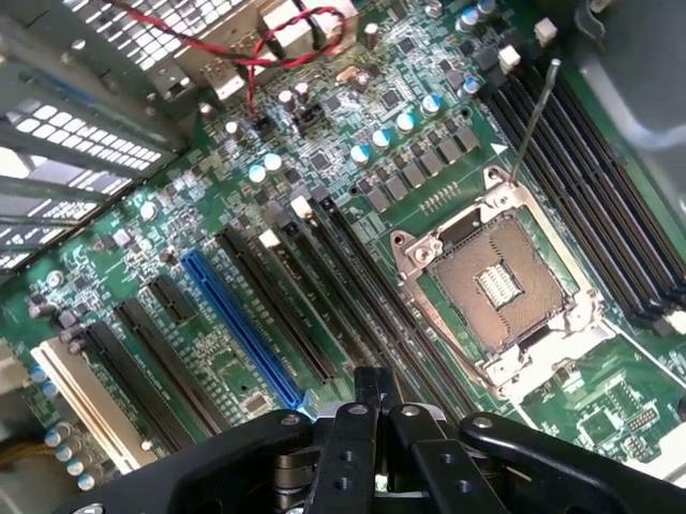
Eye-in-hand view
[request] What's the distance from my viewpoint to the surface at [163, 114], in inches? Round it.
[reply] Approx. 8 in.
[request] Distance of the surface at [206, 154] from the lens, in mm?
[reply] Approx. 208 mm.
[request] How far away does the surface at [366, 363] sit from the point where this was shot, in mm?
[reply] Approx. 212 mm.
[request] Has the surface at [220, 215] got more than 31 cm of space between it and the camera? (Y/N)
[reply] N.
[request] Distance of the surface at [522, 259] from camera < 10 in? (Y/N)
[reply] Y.
